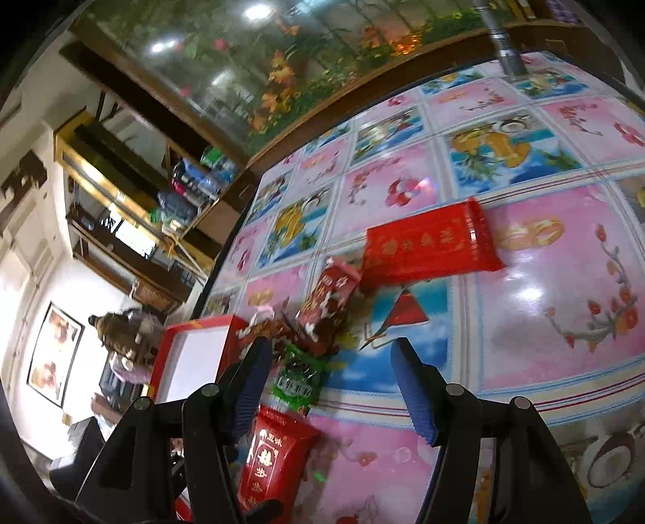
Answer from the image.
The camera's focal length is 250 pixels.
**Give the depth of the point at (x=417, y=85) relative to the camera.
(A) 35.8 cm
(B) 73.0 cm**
(A) 35.8 cm

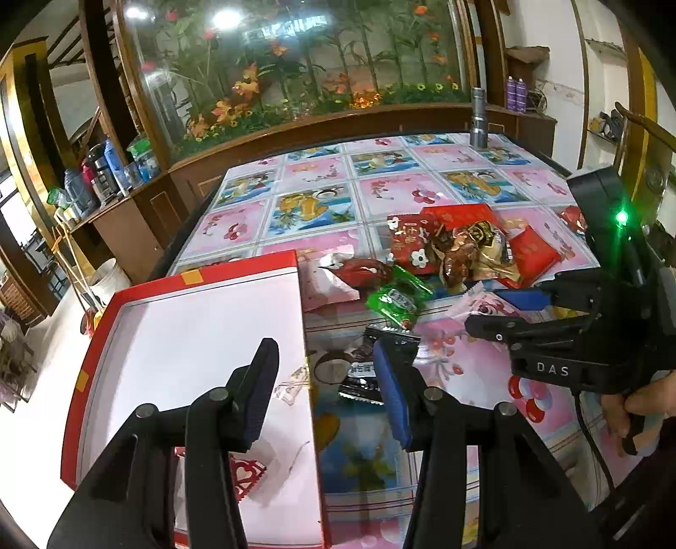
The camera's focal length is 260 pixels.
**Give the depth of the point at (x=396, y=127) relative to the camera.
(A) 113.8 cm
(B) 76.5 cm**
(A) 113.8 cm

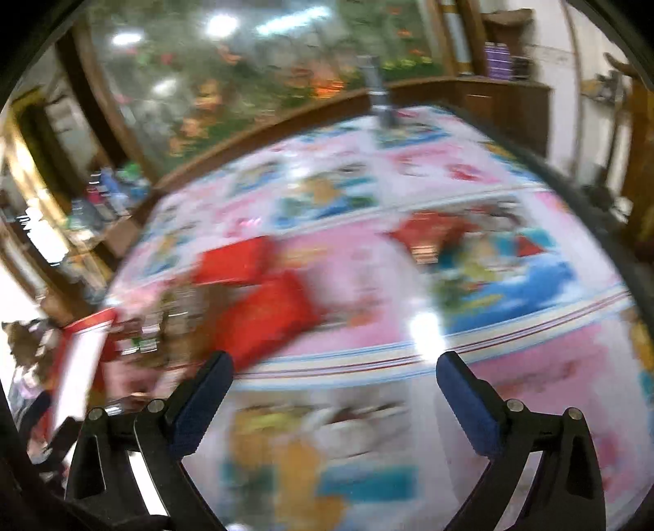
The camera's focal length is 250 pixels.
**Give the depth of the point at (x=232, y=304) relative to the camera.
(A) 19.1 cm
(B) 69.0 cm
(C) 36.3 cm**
(A) 19.1 cm

